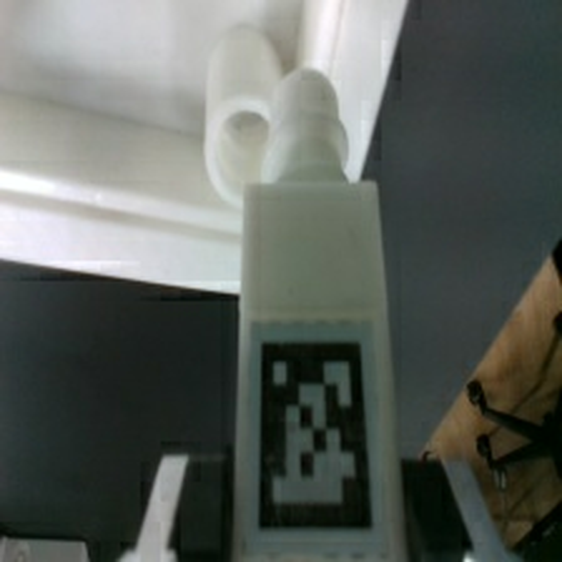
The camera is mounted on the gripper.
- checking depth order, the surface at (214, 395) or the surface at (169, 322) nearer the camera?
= surface at (169, 322)
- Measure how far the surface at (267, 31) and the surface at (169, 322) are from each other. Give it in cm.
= 12.6
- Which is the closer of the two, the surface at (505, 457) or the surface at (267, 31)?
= surface at (267, 31)
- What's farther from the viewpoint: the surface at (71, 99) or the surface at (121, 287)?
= surface at (121, 287)
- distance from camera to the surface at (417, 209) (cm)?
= 21.2
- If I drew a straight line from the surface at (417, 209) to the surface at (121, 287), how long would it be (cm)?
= 16.4
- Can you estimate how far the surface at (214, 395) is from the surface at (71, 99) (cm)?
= 15.1
